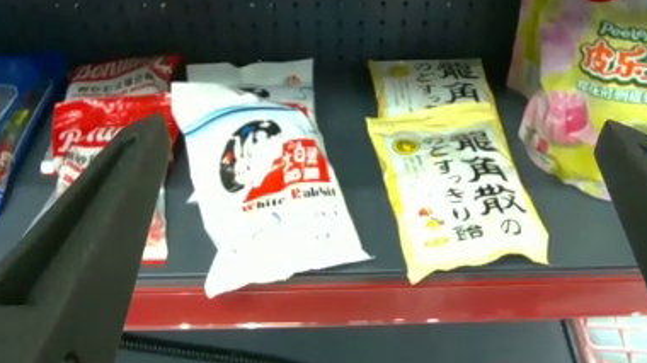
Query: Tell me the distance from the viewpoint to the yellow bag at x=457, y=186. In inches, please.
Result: The camera is separated from the yellow bag at x=457, y=186 by 19.1 inches.
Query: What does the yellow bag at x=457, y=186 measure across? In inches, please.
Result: The span of the yellow bag at x=457, y=186 from edge to edge is 4.5 inches.
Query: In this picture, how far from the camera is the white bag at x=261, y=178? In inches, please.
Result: Judging by eye, the white bag at x=261, y=178 is 18.2 inches from the camera.
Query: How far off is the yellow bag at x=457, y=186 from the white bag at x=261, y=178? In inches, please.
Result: Measured point to point, the white bag at x=261, y=178 and the yellow bag at x=457, y=186 are 6.6 inches apart.
